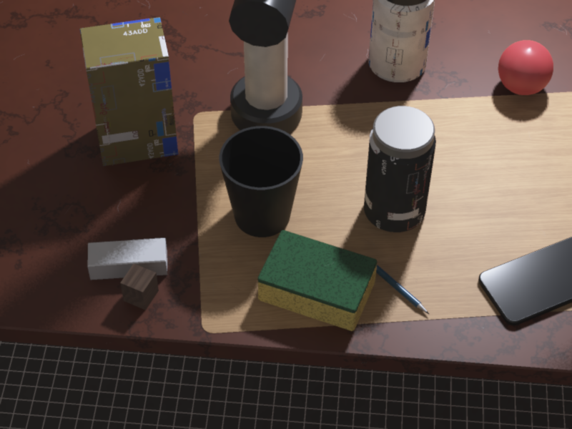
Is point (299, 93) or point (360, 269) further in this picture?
point (299, 93)

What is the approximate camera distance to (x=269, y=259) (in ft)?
4.270

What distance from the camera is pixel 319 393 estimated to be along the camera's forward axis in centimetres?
204.0

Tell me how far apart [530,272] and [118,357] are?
3.121ft

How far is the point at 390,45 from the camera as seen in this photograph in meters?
1.469

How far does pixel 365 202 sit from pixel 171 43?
1.206 feet

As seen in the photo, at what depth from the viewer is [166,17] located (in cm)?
159.4

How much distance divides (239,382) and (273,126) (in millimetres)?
727

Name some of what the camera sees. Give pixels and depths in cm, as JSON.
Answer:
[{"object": "ball", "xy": [525, 67], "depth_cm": 145.8}, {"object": "pen", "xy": [400, 289], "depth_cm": 131.9}]

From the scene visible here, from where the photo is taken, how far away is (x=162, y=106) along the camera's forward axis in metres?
1.378

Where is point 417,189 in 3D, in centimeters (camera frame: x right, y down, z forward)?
(14.3, -2.7, 131.7)

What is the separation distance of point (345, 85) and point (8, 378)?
34.67 inches

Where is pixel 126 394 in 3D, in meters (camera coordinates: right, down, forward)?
(-0.266, 0.301, 2.039)

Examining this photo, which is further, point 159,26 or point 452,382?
point 452,382

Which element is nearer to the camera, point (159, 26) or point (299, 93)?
point (159, 26)

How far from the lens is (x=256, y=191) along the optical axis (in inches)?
50.67

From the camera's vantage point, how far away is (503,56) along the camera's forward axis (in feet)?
4.862

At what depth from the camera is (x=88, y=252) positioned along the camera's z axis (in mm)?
1325
